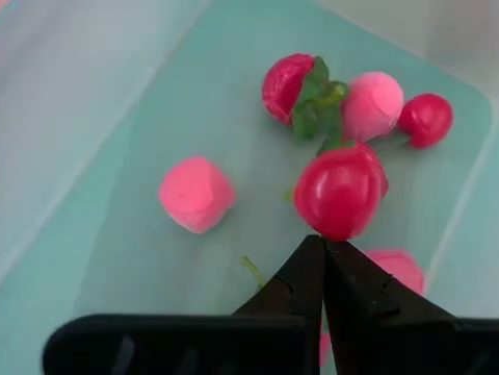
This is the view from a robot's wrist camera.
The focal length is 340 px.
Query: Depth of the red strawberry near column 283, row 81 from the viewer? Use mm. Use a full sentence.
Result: The depth of the red strawberry near column 283, row 81 is 148 millimeters.
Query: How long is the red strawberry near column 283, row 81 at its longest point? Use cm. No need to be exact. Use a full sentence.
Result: Based on the photo, the length of the red strawberry near column 283, row 81 is estimated at 3 centimeters.
